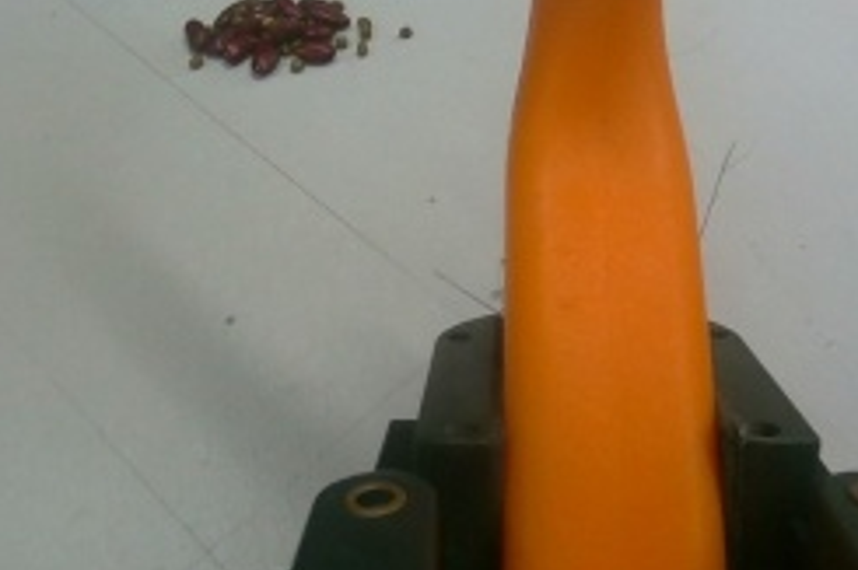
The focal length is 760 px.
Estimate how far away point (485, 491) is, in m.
0.078
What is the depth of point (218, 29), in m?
0.281
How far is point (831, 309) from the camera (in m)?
0.237
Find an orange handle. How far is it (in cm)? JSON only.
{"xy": [614, 547], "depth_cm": 7.5}
